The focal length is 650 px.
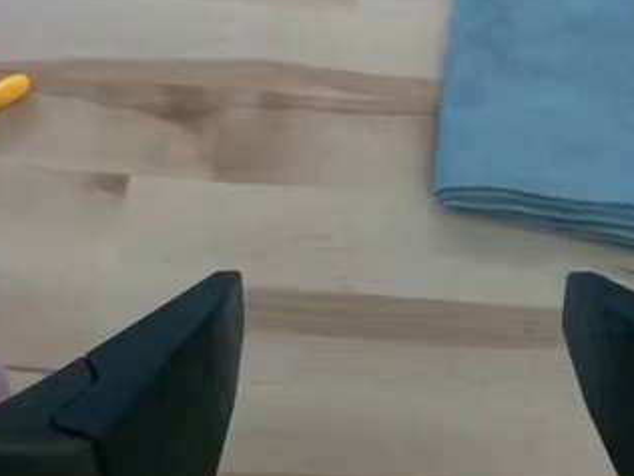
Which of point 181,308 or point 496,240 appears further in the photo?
point 496,240

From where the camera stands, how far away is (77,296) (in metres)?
0.29

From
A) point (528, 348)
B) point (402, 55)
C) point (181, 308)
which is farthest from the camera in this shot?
point (402, 55)

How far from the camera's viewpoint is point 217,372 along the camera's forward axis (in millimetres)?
91

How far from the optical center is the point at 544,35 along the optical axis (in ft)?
0.95

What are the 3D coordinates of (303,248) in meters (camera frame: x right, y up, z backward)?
(-0.005, -0.004, -0.289)

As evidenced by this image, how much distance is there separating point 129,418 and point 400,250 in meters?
0.23

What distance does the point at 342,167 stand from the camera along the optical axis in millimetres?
294

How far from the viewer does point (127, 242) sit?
293 mm

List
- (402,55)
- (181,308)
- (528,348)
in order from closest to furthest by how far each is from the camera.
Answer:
(181,308) → (528,348) → (402,55)

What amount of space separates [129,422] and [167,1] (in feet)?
0.93

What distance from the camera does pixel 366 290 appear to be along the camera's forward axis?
28.5cm

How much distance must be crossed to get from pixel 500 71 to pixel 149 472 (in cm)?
25.9

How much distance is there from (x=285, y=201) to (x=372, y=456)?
113 millimetres

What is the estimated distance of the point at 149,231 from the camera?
0.962 feet

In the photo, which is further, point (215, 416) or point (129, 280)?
point (129, 280)

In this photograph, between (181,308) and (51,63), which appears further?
(51,63)

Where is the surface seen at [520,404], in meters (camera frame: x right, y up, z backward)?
(0.086, -0.070, -0.275)

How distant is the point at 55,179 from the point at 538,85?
22.1 centimetres

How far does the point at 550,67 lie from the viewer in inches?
11.32

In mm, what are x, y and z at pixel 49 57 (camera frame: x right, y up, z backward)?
(-124, 84, -308)

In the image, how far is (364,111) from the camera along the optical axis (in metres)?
0.30

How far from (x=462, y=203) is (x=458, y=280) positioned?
0.03 meters
